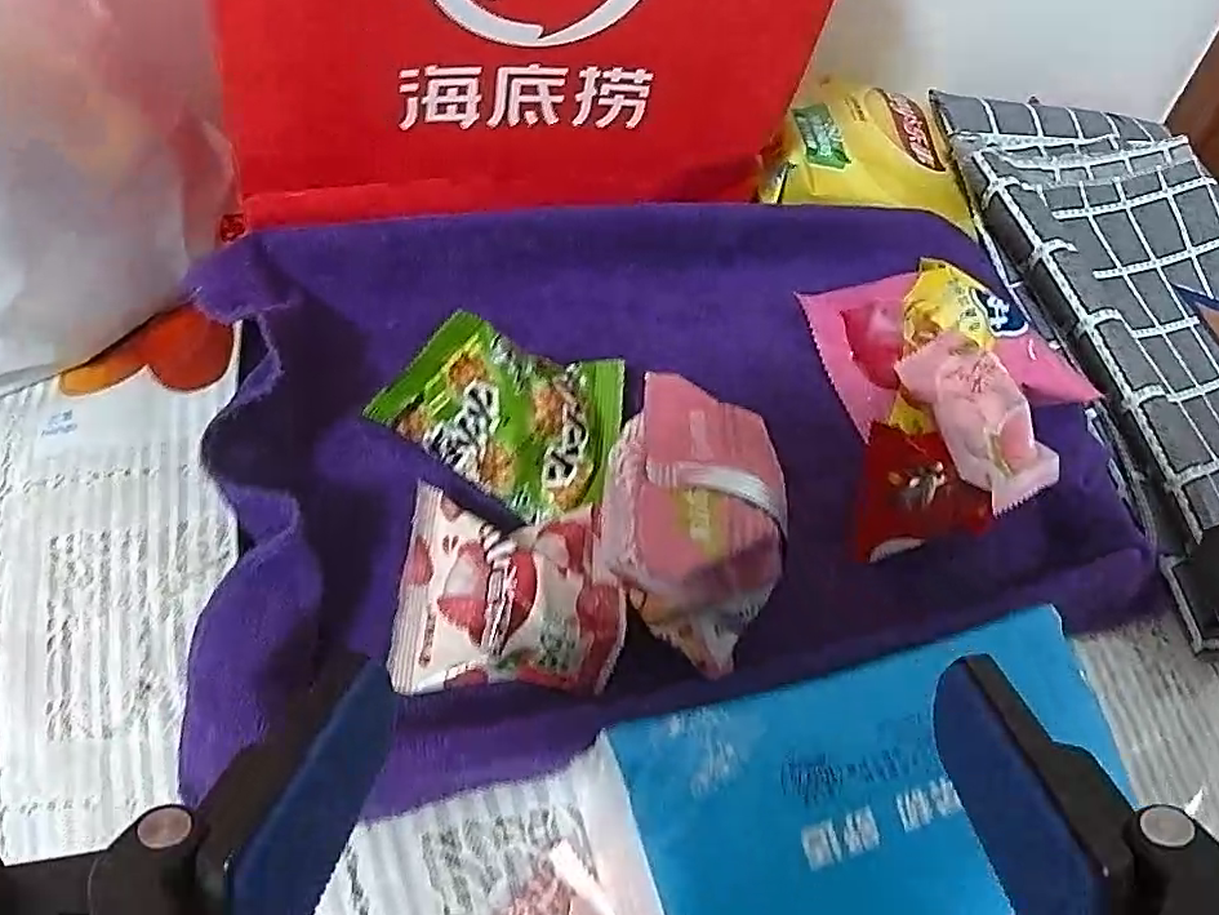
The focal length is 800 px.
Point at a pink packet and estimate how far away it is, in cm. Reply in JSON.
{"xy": [698, 493], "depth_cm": 20.4}
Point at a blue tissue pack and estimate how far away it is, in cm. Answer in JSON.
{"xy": [846, 822], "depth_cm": 17.9}
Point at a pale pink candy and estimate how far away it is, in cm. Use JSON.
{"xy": [975, 409], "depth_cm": 25.7}
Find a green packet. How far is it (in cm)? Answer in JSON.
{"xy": [505, 416], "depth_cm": 24.4}
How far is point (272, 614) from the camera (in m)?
0.198
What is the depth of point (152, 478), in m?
0.247
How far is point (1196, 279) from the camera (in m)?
0.422
